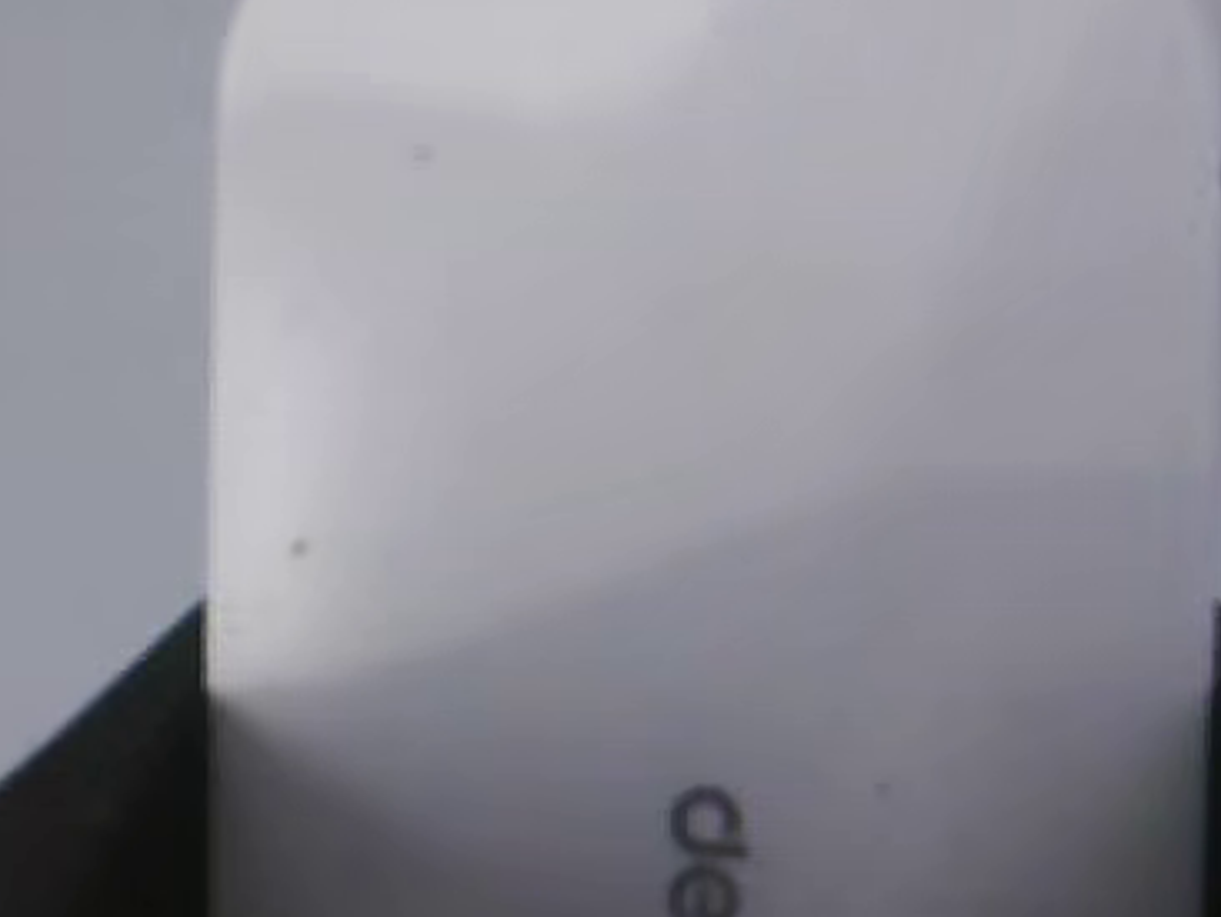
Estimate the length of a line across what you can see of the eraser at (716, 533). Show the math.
Physical size ≈ 5.9 cm
Endpoints: (211, 533), (1209, 533)
Size in the image = 1209 - 211 = 998 px
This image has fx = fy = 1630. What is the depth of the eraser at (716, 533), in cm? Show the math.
Depth = focal length * physical size / size in the image = 1630 * 5.9 / 998 = 9.6 cm
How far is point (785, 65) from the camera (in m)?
0.096
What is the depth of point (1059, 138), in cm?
9.6
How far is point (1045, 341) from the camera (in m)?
0.096
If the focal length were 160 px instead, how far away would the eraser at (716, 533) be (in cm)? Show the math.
Depth = focal length * physical size / size in the image = 160 * 5.9 / 998 = 0.9 cm
